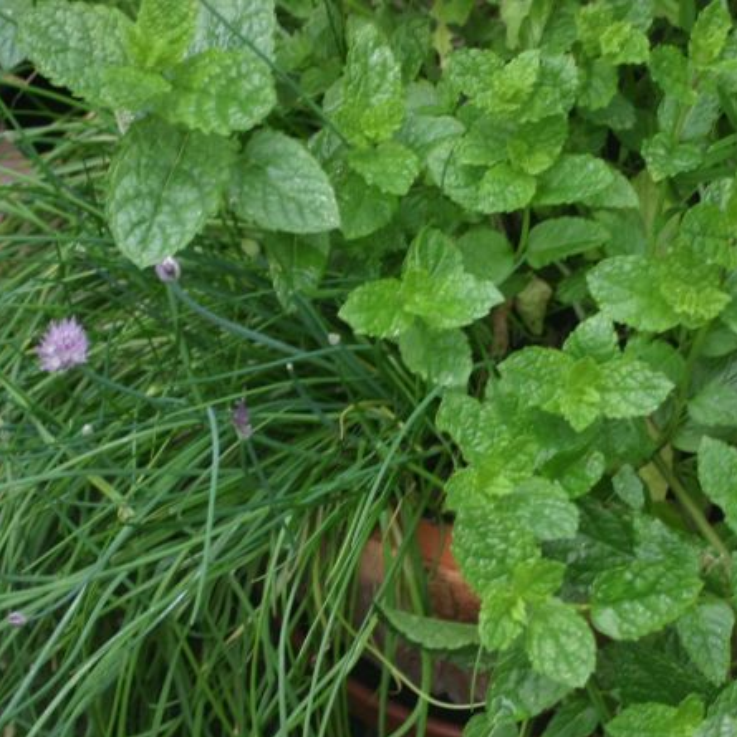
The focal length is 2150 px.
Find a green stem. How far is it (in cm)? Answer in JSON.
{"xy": [691, 505], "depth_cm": 79.8}
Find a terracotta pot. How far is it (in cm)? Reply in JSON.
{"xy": [409, 656], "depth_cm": 86.5}
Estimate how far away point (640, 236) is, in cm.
81.0
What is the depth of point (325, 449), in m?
0.848
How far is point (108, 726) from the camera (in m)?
0.843
